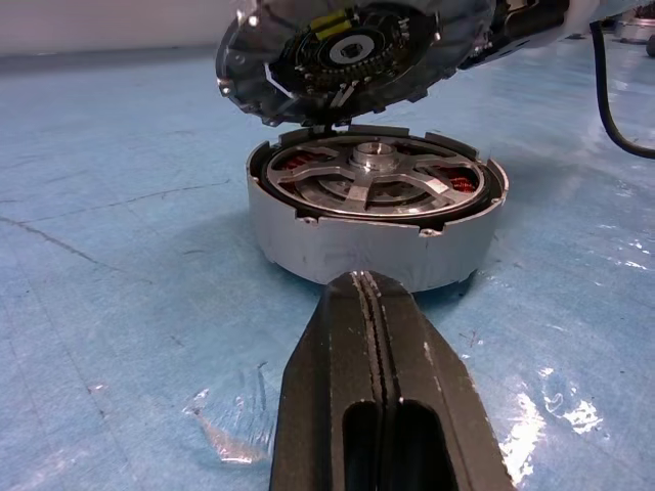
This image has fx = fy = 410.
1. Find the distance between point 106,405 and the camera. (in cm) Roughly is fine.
The depth is 10 cm.
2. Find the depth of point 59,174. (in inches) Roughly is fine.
Roughly 8 in from the viewpoint.
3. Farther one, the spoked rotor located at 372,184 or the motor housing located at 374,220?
The spoked rotor, it's more distant.
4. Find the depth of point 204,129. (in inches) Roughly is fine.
I'd estimate 11 in.
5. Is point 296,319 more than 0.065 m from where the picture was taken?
Yes.
